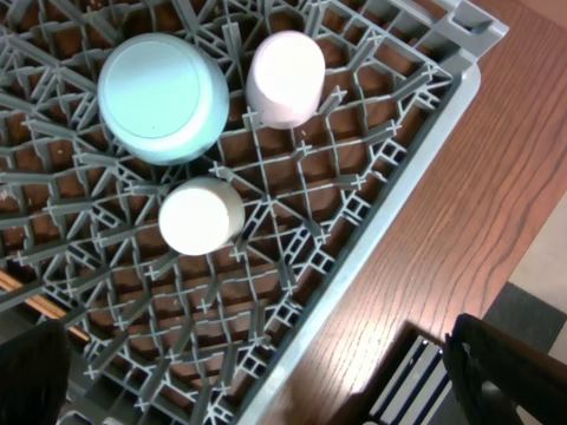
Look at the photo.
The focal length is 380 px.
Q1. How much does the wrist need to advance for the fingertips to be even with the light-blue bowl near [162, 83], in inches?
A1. I'd say 10.3 inches.

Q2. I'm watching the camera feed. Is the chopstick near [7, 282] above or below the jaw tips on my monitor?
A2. In the image, the chopstick near [7, 282] is above the jaw tips.

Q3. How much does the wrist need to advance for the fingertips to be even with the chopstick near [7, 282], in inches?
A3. I'd say 10.6 inches.

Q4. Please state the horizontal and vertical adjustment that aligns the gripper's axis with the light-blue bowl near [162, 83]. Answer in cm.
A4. Go 7.6 centimeters left and 3.5 centimeters up.

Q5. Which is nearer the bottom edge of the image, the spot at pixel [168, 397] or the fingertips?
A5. The spot at pixel [168, 397] is nearer the bottom of the image than the fingertips.

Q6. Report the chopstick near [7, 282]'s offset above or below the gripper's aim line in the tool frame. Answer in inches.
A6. Move 6.8 inches down.

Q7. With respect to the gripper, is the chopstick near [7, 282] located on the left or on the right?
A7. Should be left.

